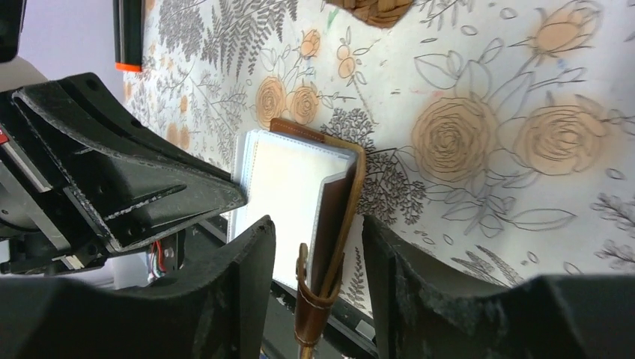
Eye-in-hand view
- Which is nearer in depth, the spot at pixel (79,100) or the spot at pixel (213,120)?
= spot at pixel (79,100)
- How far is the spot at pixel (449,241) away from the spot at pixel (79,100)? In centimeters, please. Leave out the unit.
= 21.3
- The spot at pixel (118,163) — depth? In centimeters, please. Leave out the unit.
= 18.3
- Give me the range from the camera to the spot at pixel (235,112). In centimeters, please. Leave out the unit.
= 28.7
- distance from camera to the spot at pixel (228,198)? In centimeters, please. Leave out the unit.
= 19.3
